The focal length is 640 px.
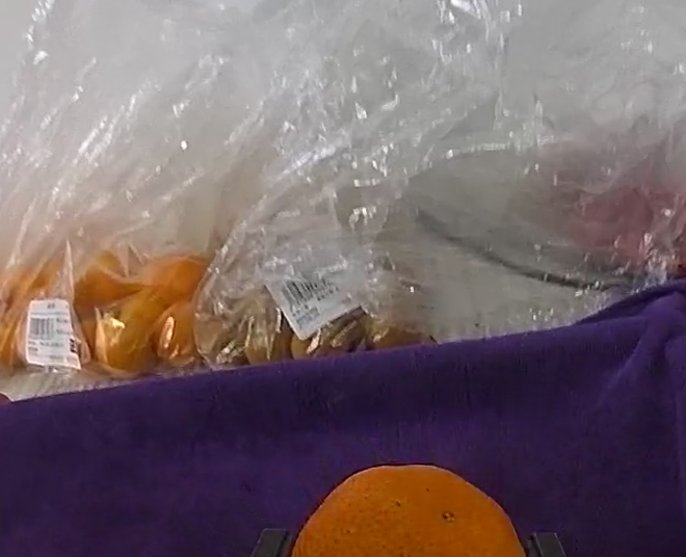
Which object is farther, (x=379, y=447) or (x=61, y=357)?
(x=61, y=357)

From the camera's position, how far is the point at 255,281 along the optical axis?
0.958ft

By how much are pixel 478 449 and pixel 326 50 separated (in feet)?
0.61

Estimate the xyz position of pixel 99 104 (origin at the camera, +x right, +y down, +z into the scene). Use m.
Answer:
(-0.128, -0.095, 0.313)

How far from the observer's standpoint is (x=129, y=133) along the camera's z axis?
12.72 inches

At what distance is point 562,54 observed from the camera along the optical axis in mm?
197

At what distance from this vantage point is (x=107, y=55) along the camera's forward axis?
295mm

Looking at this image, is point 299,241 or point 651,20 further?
point 299,241

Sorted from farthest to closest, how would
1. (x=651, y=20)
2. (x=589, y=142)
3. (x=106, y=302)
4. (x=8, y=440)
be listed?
(x=106, y=302), (x=8, y=440), (x=589, y=142), (x=651, y=20)

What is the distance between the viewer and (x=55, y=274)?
34.0cm

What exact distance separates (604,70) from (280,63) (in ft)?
0.54

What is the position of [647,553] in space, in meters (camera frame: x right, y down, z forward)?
(0.095, 0.084, 0.170)

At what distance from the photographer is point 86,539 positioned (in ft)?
0.75

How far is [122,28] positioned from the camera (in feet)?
0.93

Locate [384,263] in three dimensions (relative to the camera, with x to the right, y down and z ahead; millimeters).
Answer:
(17, -6, 274)

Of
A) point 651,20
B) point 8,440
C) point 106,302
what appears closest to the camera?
point 651,20

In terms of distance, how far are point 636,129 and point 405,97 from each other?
89 millimetres

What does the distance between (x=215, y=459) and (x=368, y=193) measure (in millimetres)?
125

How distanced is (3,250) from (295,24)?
8.29 inches

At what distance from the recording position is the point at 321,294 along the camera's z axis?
28.8 centimetres

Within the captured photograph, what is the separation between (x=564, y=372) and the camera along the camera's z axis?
224mm

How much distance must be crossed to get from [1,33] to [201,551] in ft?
1.11

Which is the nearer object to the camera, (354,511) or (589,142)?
(354,511)
